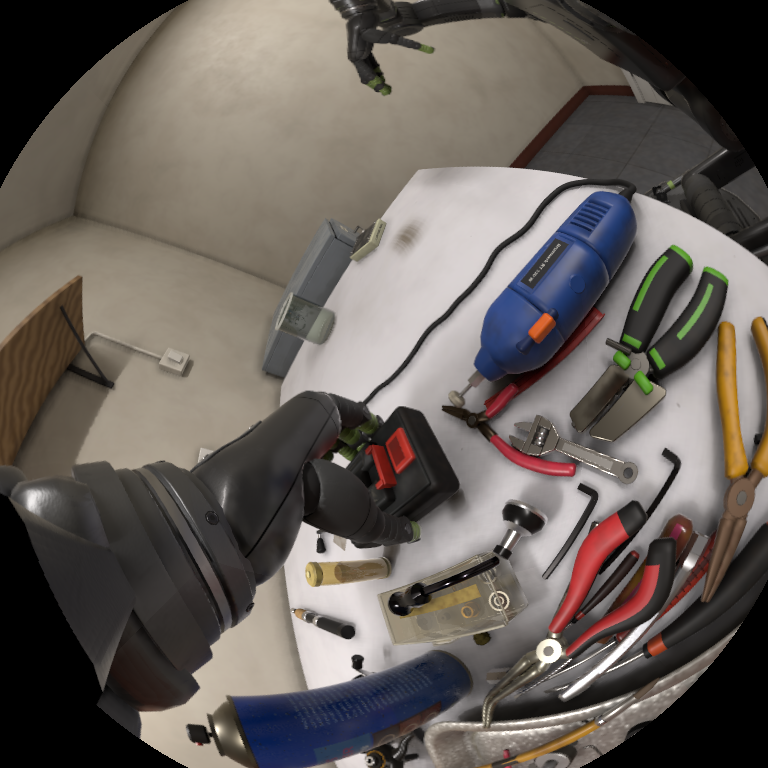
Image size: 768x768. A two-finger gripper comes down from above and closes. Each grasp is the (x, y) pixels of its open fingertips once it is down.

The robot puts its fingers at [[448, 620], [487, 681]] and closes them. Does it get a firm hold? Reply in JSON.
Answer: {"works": false, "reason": "misses"}

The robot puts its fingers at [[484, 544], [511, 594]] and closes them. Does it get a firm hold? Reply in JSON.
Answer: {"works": true}

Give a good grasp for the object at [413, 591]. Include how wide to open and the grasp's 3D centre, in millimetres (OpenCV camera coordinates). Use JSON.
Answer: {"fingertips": [[465, 543], [478, 621]], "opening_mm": 56, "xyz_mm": [55, 125, 122]}

